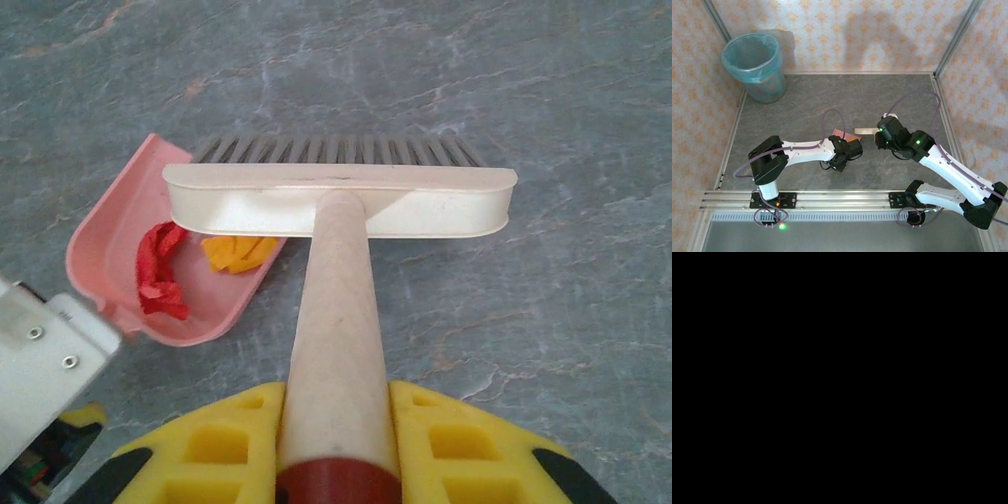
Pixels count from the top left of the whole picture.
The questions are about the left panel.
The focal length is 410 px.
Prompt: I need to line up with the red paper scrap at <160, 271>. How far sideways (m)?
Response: 0.127 m left.

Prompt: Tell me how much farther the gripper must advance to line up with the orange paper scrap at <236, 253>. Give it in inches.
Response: 7.3 in.

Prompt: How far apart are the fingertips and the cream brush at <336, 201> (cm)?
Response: 8.5 cm.

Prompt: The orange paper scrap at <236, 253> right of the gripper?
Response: No.

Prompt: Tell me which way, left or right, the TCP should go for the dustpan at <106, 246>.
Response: Left.

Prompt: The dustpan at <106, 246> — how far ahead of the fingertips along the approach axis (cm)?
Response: 21.6 cm.

